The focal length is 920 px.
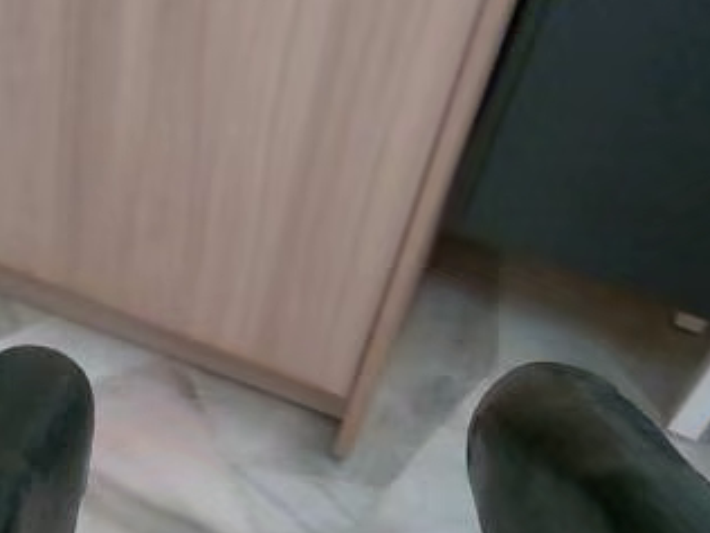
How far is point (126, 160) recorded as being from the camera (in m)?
0.871

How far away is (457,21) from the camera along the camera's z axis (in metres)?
0.726

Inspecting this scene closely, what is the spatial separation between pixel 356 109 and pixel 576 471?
2.352ft

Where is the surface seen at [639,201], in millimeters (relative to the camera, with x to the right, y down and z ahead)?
(270, -60, 944)

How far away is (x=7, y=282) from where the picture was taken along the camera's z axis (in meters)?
1.031

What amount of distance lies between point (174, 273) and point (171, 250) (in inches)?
1.03

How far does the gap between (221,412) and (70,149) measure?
33.4cm

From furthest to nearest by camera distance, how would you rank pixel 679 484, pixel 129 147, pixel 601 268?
pixel 601 268 → pixel 129 147 → pixel 679 484

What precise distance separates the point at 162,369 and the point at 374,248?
0.333 m

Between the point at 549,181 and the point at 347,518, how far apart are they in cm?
39.6

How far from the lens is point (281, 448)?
0.993 m

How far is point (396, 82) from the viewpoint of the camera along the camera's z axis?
76.2 centimetres

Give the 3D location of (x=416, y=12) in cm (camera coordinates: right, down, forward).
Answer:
(4.3, -19.0, 72.9)

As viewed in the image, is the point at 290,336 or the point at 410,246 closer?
the point at 410,246

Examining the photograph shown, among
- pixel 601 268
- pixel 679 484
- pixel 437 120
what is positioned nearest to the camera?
pixel 679 484

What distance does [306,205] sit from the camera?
0.845 metres

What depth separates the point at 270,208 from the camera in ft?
2.809

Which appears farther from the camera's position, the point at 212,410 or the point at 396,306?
the point at 212,410

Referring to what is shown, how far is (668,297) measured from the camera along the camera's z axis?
0.991 metres

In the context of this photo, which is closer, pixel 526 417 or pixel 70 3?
pixel 526 417

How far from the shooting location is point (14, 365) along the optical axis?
9.5 centimetres

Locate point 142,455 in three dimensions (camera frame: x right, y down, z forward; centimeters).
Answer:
(-22.5, 20.0, 93.4)

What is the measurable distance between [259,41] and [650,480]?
73.3 cm
